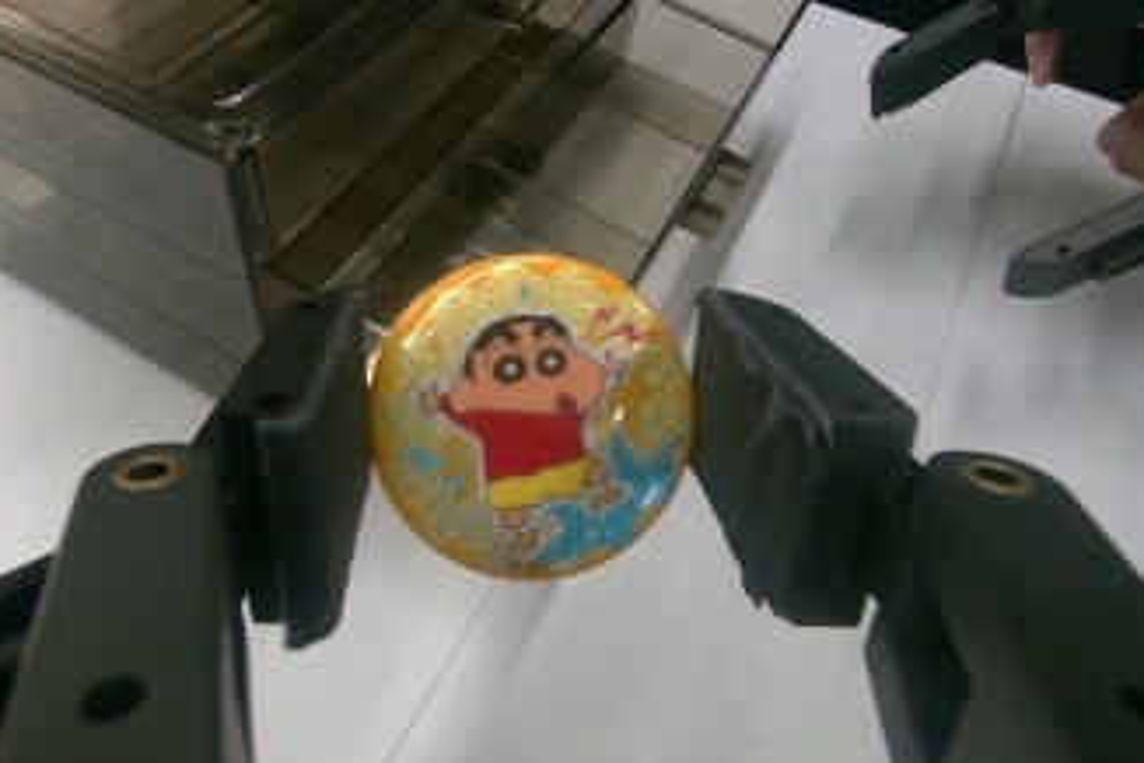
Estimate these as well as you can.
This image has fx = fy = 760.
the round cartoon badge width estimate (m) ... 0.04
